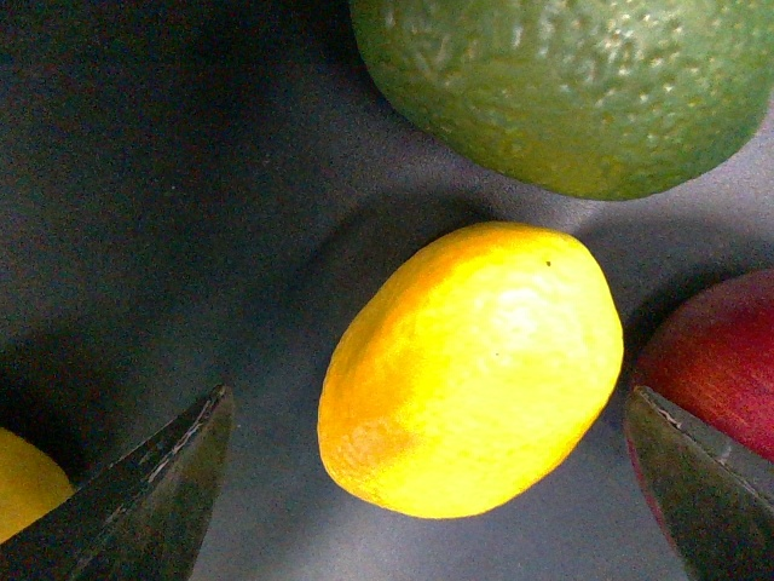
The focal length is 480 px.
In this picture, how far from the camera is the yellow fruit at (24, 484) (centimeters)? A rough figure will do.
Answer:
About 14 cm.
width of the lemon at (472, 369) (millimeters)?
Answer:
About 76 mm.
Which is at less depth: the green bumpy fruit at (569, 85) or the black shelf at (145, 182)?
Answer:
The green bumpy fruit.
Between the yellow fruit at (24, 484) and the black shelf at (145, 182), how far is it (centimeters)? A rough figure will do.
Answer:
About 9 cm.
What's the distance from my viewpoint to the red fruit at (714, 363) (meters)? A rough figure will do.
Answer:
About 0.10 m.
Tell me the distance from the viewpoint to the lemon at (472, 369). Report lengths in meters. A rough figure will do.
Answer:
About 0.09 m.
